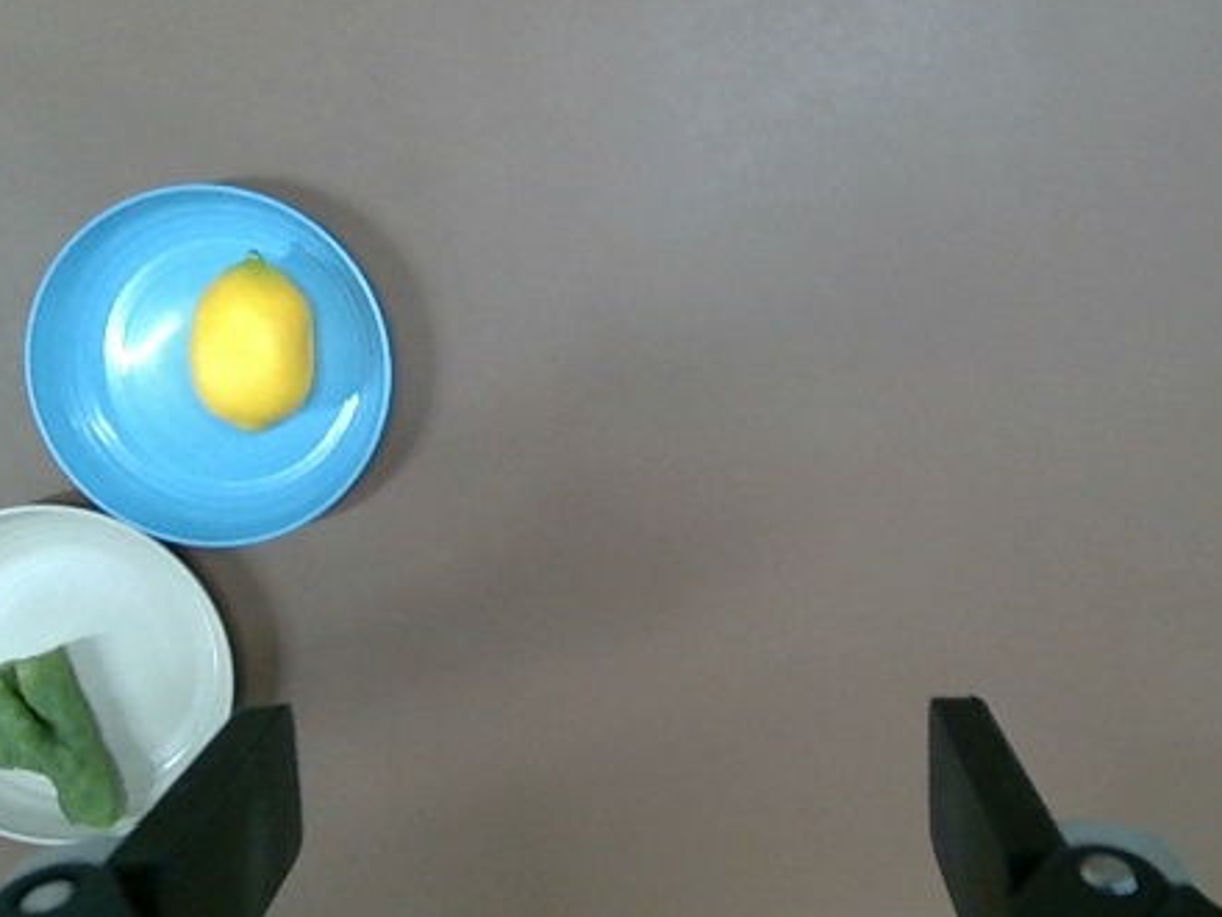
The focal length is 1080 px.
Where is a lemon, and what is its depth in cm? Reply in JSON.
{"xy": [256, 345], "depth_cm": 54.0}
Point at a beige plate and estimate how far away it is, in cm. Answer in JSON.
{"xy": [45, 601], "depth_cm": 61.2}
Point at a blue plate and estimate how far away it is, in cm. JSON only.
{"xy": [129, 407], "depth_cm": 59.6}
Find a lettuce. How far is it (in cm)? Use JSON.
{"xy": [37, 726], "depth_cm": 59.0}
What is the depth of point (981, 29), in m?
0.58
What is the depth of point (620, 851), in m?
0.63
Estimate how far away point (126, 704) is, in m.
0.62
